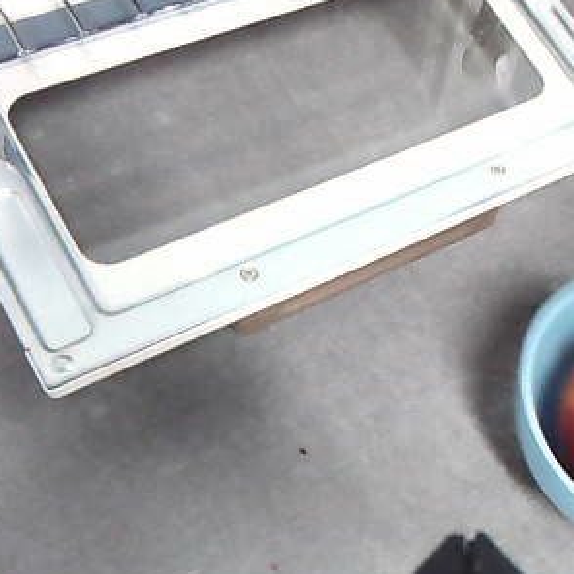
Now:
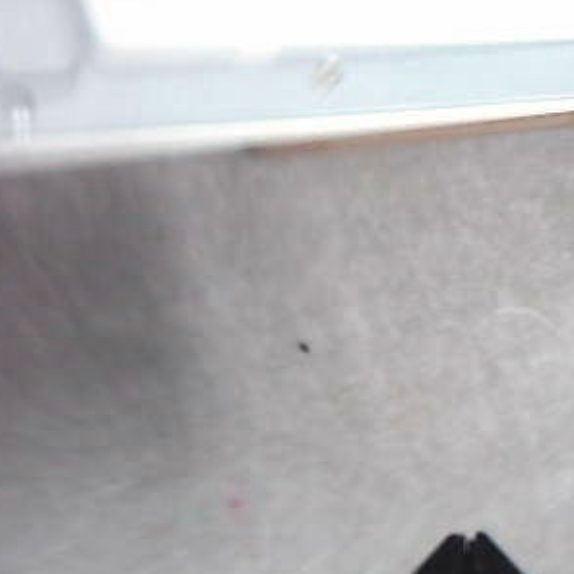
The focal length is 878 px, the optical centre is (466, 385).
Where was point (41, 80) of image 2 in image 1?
[75, 345]
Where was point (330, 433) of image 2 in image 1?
[335, 504]
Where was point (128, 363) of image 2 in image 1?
[186, 493]
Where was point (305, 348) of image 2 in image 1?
[304, 451]
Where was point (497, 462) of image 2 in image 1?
[473, 493]
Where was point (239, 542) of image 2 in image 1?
out of view
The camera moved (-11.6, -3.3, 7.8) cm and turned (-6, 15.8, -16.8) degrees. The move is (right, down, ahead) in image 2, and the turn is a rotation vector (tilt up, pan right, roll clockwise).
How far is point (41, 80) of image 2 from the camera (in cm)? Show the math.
Same point in image 1: (75, 345)
Lens distortion: small
With the camera's turn undone = (75, 345) rotated by (6, -15.8, 16.8) degrees = (-222, 61)
Shift in x = -222 − 41 = -263 px
Pixels from centre = -222 − 466 = -688 px
Depth = (focal length × move right − pixels from centre × move ahead) / shift = (878 × (-11.6) − (-688) × 7.8) / (-263) = (-10184.8 − (-5366.4)) / (-263) = -4818.4 / (-263) = 18.3 cm
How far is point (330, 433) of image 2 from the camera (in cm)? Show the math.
Same point in image 1: (335, 504)
Lens distortion: small
With the camera's turn undone = (335, 504) rotated by (6, -15.8, 16.8) degrees = (57, 335)
Shift in x = 57 − 330 = -273 px
Pixels from centre = 57 − 466 = -409 px
Depth = (focal length × move right − pixels from centre × move ahead) / shift = (878 × (-11.6) − (-409) × 7.8) / (-273) = (-10184.8 − (-3190.2)) / (-273) = -6994.6 / (-273) = 25.6 cm
